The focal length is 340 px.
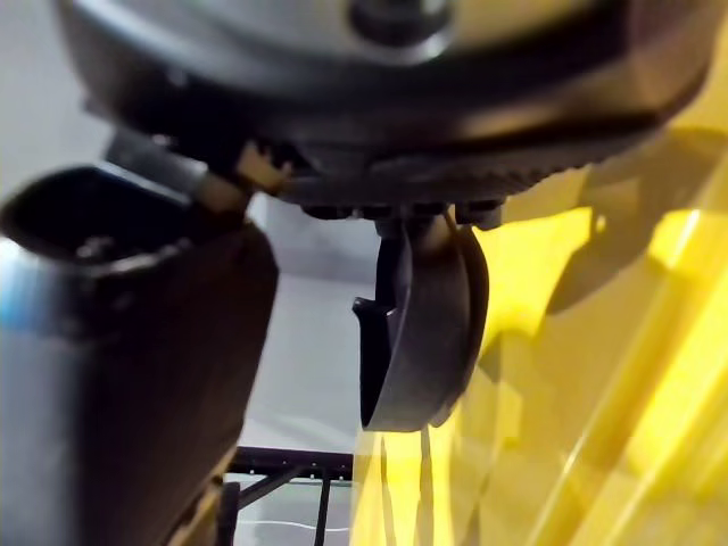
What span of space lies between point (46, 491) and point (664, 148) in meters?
0.13

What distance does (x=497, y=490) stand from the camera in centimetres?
13.9

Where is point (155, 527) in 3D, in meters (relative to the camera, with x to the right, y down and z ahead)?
(-0.039, 0.044, 0.062)

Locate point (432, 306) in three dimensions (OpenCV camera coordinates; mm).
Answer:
(26, 11, 146)

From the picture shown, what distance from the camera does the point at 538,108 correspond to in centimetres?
5.2

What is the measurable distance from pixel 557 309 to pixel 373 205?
7.2 centimetres

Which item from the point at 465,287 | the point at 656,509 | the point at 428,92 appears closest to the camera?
the point at 428,92

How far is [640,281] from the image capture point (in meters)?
0.08

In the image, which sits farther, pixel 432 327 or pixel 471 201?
pixel 432 327

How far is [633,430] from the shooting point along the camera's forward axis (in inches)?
3.16

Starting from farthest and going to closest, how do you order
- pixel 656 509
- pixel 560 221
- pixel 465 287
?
pixel 465 287 > pixel 560 221 > pixel 656 509

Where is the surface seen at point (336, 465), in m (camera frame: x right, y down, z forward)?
(-0.073, 0.396, 0.736)

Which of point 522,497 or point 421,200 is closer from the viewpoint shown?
point 421,200

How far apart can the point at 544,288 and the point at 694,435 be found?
57mm

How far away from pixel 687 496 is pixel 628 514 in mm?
18

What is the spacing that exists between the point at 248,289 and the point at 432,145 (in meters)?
0.04

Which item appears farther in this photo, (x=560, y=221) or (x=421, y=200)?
(x=560, y=221)

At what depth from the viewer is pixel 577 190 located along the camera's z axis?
101 mm

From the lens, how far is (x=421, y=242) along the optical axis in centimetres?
14.2

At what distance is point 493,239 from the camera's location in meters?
0.15

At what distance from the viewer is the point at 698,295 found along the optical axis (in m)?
0.07

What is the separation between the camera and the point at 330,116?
52 millimetres

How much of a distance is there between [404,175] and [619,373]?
7.2 cm
